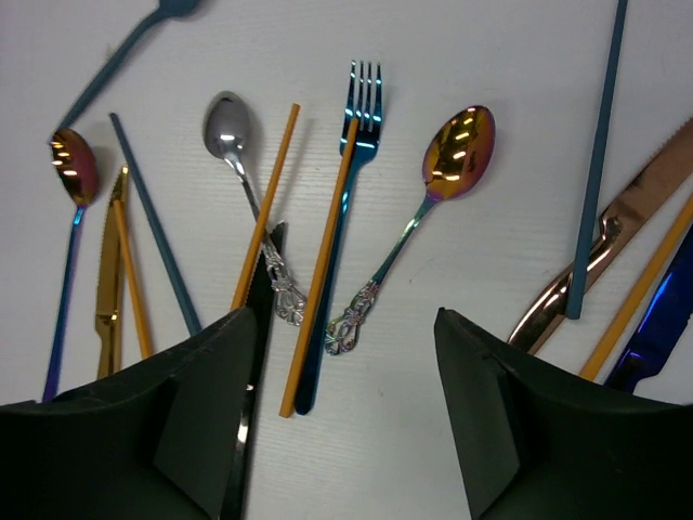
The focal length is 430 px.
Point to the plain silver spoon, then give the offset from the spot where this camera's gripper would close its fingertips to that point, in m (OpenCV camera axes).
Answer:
(225, 121), offset (-0.074, -0.107, 0.121)

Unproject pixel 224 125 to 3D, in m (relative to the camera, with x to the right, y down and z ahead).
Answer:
(-0.075, -0.084, 0.270)

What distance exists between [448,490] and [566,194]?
17.8 cm

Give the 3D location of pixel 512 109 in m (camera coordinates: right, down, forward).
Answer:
(0.096, -0.084, 0.240)

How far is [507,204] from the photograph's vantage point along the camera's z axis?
0.239m

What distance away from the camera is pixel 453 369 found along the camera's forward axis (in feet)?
0.398

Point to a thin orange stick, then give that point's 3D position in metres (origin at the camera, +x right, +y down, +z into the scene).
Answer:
(323,272), at (-0.012, 0.008, 0.258)

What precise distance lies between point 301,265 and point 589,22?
0.213m

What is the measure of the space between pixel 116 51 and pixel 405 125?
21.6 cm

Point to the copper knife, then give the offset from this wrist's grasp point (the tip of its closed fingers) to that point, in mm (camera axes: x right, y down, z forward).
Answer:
[606,239], offset (140, -30, 74)

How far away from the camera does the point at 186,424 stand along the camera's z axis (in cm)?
8.7

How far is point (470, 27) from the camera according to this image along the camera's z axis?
24.7 centimetres

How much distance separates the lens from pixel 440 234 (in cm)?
24.7

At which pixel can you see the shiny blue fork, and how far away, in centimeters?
[363, 98], 25.7 centimeters

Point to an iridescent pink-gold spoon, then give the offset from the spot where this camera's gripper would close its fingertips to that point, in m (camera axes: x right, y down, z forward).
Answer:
[460, 146], offset (0.062, -0.080, 0.076)

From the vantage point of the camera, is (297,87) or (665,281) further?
(297,87)

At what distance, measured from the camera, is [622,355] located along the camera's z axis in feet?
0.724

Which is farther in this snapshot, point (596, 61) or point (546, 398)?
point (596, 61)

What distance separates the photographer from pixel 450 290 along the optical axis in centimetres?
24.5

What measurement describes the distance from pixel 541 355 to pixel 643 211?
0.092 m

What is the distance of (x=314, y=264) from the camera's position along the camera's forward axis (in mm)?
265

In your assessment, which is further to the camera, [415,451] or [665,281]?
[415,451]
